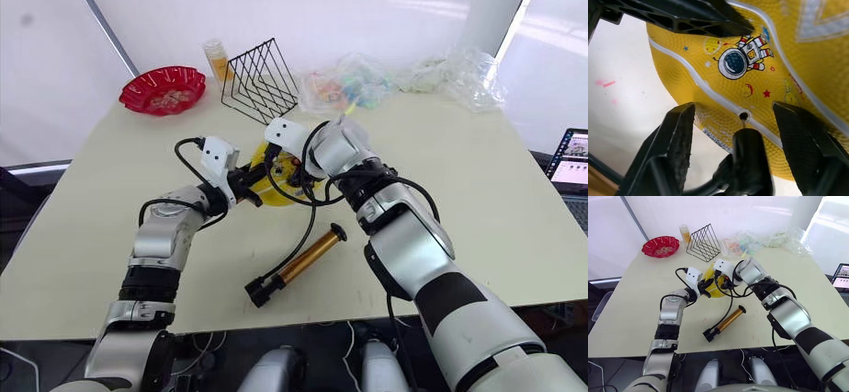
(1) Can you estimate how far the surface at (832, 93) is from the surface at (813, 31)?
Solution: About 2.8cm.
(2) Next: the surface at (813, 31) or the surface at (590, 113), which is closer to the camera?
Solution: The surface at (813, 31).
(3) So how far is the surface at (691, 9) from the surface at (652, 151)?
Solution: About 6.4cm.
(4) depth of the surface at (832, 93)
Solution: About 6.9cm.
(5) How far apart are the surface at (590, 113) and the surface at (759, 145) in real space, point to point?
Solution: About 19.6cm.
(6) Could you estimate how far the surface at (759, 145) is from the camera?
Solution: About 8.2cm.
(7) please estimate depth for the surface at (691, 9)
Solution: About 7.4cm.
